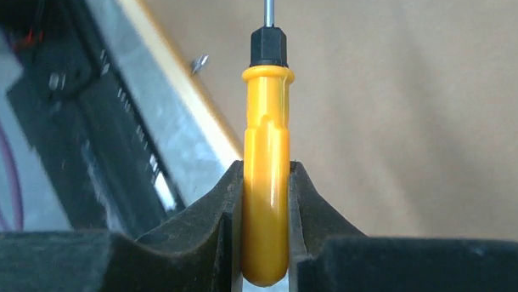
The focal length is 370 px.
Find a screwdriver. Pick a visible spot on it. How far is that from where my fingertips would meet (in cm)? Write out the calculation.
Where the fingertips would meet: pixel (269, 169), depth ≈ 14.9 cm
Screwdriver: pixel (267, 77), depth ≈ 12.9 cm
Ahead = object depth − fingertip depth = 12.9 − 14.9 = -2.0 cm
Right of the fingertips ≈ 0.0 cm
Down from the fingertips ≈ -3.5 cm
Distance = √(ahead² + right² + down²) = √((-2.0)² + 0.0² + (-3.5)²) = 4.0 cm
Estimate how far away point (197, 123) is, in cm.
29.5
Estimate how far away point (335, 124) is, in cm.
24.6
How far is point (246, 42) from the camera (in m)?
0.264
